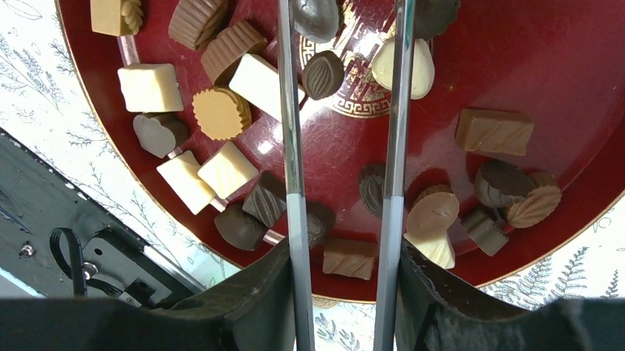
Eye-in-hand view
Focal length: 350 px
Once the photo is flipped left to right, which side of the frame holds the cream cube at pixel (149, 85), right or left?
right
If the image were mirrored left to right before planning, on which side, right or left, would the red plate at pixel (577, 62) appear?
left
